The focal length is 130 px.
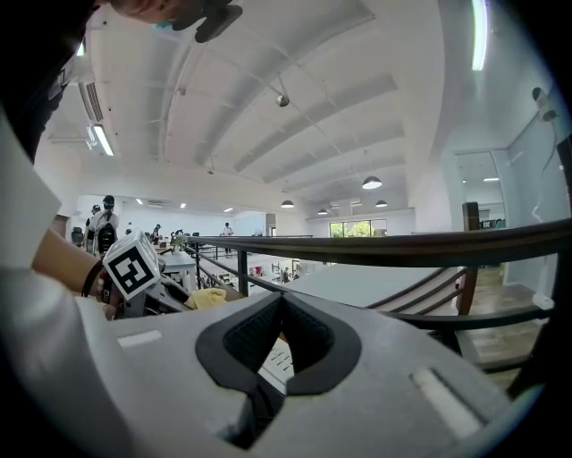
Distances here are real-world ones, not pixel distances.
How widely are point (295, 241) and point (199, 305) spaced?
369mm

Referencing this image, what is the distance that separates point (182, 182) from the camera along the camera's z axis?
4.143 meters

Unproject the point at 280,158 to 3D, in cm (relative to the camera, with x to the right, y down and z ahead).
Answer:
(-12.0, -238.3, 450.3)

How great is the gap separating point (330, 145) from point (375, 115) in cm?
159.6

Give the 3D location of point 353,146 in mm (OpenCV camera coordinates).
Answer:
(2114, -2404, 3463)

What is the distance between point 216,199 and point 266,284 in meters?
5.071

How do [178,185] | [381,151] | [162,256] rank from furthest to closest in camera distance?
[178,185] → [381,151] → [162,256]

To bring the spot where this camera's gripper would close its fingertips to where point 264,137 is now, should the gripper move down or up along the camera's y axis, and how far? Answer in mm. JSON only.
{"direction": "up", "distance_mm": 2632}

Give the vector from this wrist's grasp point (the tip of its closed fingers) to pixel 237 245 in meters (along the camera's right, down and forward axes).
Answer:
(-0.276, 0.068, 0.688)

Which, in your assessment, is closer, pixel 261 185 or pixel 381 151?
pixel 381 151

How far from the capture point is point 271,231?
5.562 metres

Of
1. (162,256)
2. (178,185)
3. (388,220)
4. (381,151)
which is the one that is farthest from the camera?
(388,220)

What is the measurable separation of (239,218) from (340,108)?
5.299m

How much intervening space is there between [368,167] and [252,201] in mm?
4782

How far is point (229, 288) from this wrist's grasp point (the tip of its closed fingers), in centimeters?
73.8

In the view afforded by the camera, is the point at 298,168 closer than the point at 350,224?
Yes

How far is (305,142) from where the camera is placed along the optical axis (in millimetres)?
3664

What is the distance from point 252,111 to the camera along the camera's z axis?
2501 mm

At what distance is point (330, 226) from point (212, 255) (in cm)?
526.1

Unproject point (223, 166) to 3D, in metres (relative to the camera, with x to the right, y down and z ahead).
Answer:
(-2.285, -2.256, 4.679)

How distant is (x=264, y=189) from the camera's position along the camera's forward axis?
586.5 cm

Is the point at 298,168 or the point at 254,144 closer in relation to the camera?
the point at 254,144

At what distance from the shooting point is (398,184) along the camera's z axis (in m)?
4.693

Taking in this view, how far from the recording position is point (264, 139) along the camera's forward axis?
3632mm

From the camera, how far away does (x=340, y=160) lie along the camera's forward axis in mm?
4198

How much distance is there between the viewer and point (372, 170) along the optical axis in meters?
4.289

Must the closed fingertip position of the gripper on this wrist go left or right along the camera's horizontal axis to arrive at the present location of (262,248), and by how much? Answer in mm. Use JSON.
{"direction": "left", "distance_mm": 94}
